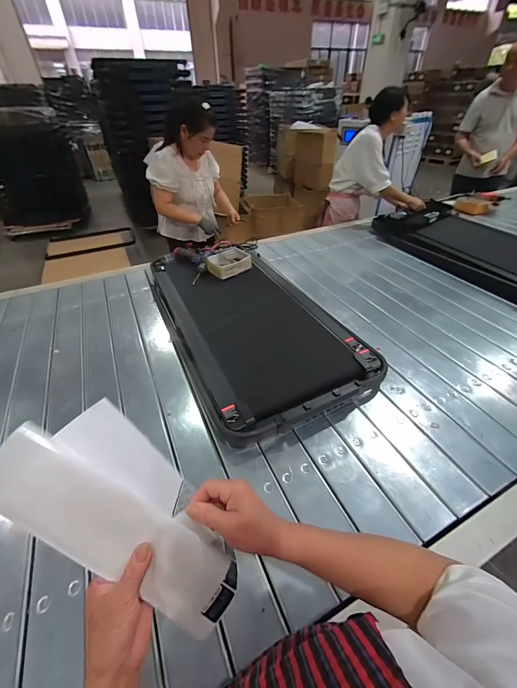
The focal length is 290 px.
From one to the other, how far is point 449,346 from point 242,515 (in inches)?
44.39

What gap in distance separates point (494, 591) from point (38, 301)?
1673mm

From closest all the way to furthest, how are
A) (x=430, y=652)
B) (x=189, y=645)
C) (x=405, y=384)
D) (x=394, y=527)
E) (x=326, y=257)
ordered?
(x=430, y=652)
(x=189, y=645)
(x=394, y=527)
(x=405, y=384)
(x=326, y=257)

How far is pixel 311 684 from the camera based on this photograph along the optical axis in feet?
0.681

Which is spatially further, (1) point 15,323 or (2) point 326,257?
(2) point 326,257

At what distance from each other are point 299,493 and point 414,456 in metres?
0.317

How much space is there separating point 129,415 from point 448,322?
4.110 ft

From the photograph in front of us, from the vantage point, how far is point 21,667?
0.458 m

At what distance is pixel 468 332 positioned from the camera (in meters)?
1.122

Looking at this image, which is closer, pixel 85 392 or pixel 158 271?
pixel 85 392

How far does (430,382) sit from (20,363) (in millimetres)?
1388

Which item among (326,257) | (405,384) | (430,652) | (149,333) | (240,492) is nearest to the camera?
(430,652)

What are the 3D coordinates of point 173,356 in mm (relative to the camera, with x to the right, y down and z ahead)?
(-300, 45, 1015)

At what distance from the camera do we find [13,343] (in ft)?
3.555

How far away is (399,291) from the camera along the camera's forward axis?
1458mm

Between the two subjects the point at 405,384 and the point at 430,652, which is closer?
the point at 430,652

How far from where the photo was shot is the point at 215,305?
1135 millimetres

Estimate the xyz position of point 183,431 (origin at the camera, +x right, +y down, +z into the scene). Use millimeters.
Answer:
(-203, 237, 779)

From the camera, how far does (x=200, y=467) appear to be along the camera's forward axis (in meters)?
0.706

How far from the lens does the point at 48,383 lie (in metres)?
0.939

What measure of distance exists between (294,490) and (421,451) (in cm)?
34.3

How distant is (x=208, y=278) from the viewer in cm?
126.6

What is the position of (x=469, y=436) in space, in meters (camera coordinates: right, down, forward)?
(0.558, 0.244, 0.760)
